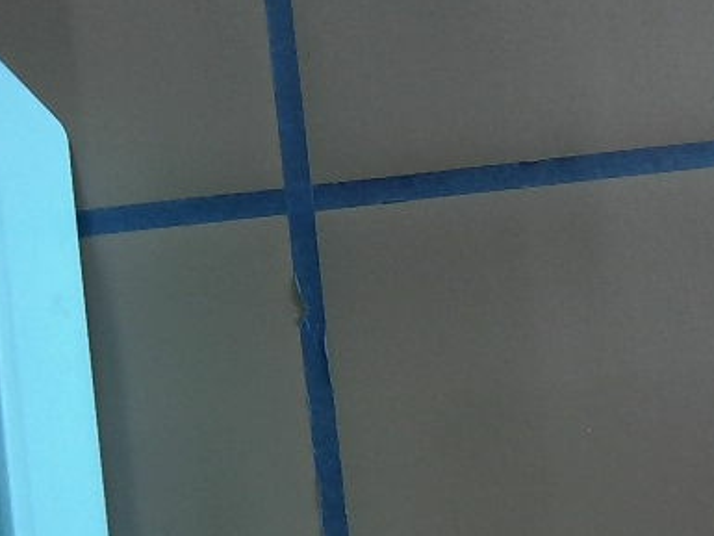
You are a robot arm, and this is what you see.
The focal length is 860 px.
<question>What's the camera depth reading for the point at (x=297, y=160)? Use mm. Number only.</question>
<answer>331</answer>
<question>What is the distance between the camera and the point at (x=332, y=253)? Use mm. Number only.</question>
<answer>329</answer>
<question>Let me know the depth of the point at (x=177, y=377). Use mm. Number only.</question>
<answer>327</answer>
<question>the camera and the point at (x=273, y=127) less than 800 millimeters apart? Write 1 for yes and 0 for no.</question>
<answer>1</answer>
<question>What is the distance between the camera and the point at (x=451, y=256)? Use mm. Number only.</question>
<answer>328</answer>
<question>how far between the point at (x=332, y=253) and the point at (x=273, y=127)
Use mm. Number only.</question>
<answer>53</answer>
